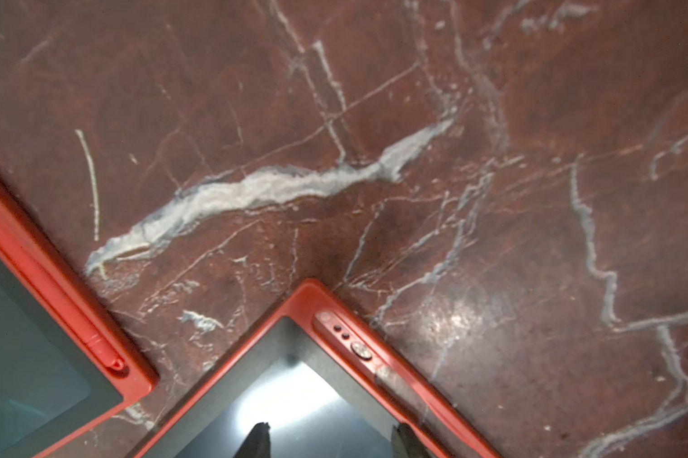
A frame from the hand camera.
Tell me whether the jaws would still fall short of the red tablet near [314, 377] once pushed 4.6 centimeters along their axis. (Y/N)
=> N.
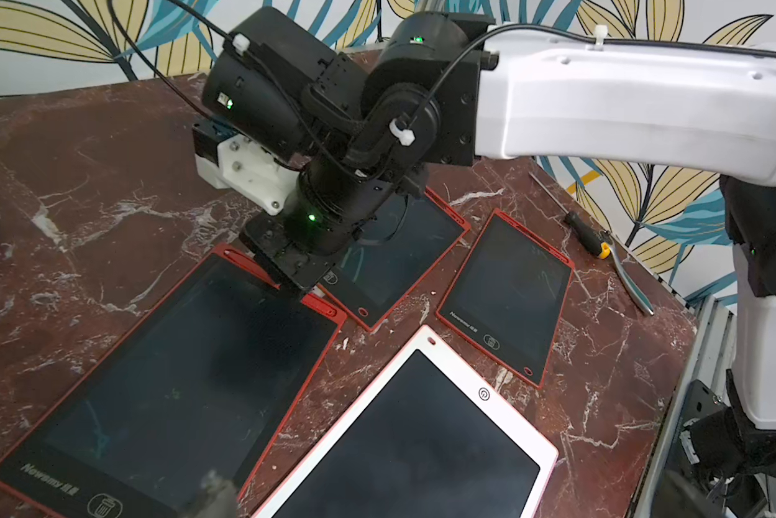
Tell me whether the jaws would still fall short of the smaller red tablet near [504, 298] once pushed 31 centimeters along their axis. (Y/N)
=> Y.
